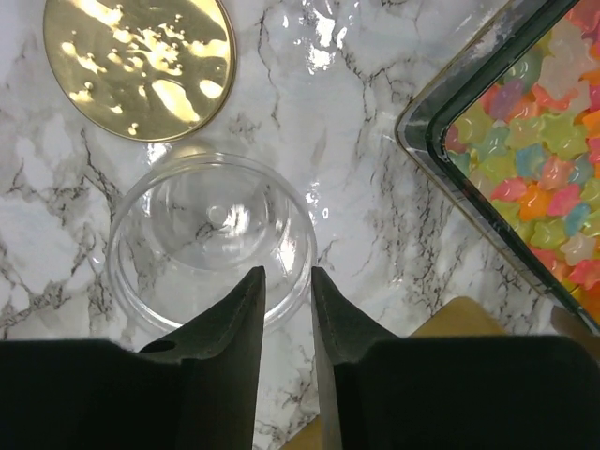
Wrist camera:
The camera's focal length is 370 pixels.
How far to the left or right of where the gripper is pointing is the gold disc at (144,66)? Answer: left 2.6 inches
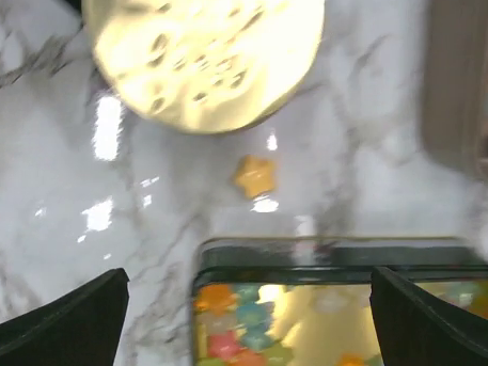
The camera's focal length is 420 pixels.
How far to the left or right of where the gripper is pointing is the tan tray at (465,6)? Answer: right 3.7 inches
